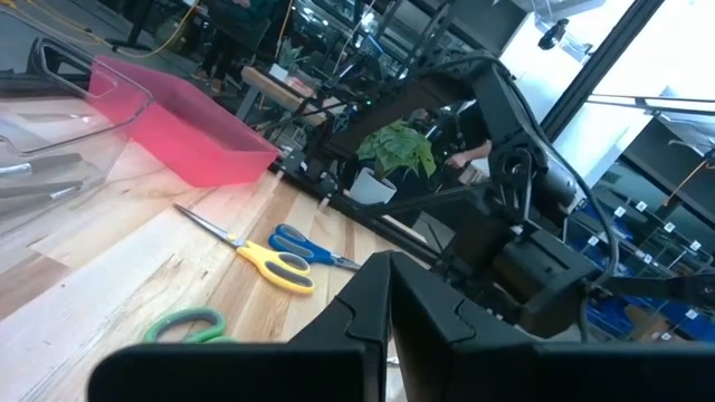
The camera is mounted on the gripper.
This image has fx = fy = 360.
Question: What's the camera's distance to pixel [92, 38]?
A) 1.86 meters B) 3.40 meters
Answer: B) 3.40 meters

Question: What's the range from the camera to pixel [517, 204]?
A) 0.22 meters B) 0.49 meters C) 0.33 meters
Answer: C) 0.33 meters

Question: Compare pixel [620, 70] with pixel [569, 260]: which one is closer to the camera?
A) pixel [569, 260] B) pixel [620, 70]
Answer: A) pixel [569, 260]

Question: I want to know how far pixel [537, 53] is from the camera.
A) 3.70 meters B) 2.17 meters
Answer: A) 3.70 meters

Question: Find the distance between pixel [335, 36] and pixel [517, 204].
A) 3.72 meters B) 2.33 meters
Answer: A) 3.72 meters

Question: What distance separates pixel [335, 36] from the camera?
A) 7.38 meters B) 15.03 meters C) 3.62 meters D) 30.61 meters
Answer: C) 3.62 meters

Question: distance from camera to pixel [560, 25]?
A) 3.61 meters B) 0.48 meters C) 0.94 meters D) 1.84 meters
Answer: A) 3.61 meters

